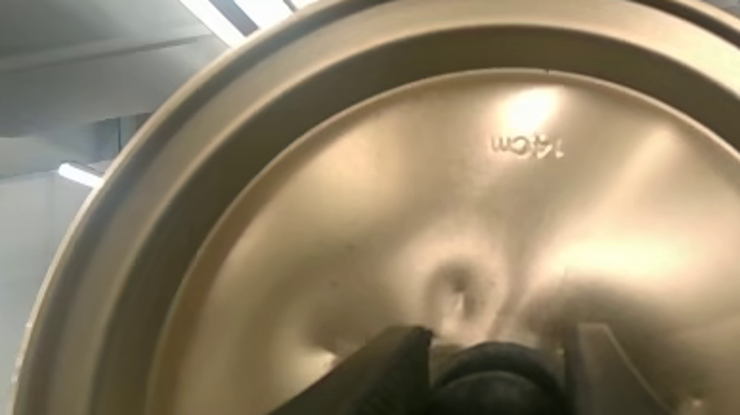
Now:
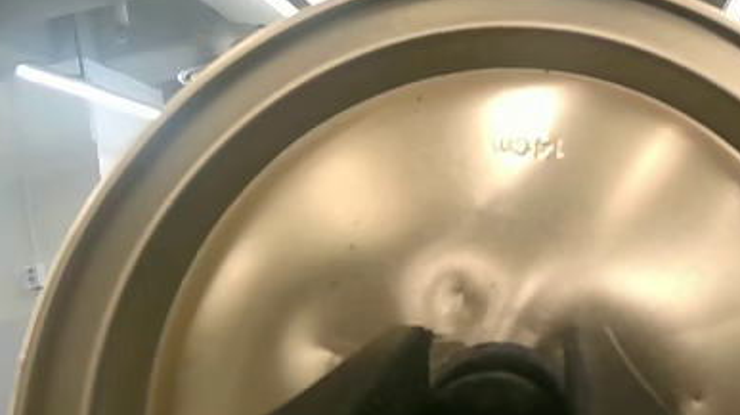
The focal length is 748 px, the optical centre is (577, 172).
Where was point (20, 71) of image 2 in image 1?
[61, 169]
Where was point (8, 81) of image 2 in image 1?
[49, 178]
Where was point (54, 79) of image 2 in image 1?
[92, 177]
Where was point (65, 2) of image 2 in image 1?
[114, 107]
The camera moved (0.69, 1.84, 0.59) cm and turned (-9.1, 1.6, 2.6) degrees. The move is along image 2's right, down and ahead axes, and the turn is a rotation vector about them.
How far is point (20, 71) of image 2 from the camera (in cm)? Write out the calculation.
Same point in image 1: (61, 169)
Lens distortion: too large to triangulate
Estimated depth ≈ 306.4 cm
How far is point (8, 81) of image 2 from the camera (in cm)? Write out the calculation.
Same point in image 1: (49, 178)
Lens distortion: too large to triangulate
Estimated depth ≈ 370.1 cm
